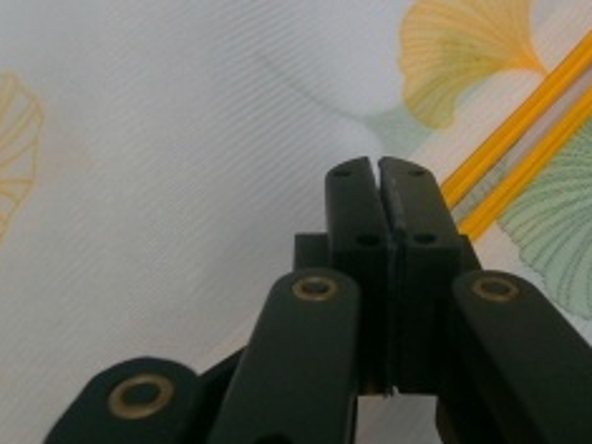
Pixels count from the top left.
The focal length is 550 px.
Camera distance of the point at 525,3? A rough figure will do.
Answer:
13 centimetres
The cloth seen at 54,69: less than 20 centimetres from camera?
Answer:
yes
camera to the point at 414,435 distance pls
A rough figure will do.
Answer:
10 centimetres
If I'm looking through this camera, how far away is the point at 84,233? A rough figure will do.
Answer:
12 centimetres
Which is closer to where the photo was taken from, the point at 280,402 or the point at 429,389?
Answer:
the point at 280,402
Measure how far the point at 525,3 and the cloth seen at 54,69 are from each other. A rough figure will do.
Answer:
11 centimetres
Need depth of the point at 89,198 from the camera. A rough figure will do.
Answer:
12 centimetres
